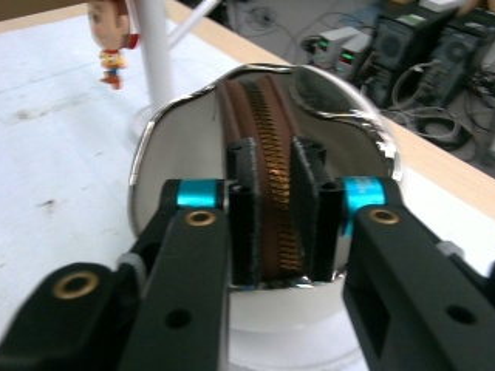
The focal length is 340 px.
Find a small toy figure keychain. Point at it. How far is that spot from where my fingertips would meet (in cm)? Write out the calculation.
Where the fingertips would meet: pixel (272, 204), depth ≈ 11.2 cm
Small toy figure keychain: pixel (116, 34), depth ≈ 20.3 cm
Ahead = object depth - fingertip depth = 20.3 - 11.2 = 9.1 cm
Right of the fingertips ≈ -8.7 cm
Down from the fingertips ≈ -9.8 cm
Total distance = sqrt(ahead^2 + right^2 + down^2) = sqrt(9.1^2 + (-8.7)^2 + (-9.8)^2) = 16.0 cm
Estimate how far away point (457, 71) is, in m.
1.339
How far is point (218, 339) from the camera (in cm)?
4.8
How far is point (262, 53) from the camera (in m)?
0.432
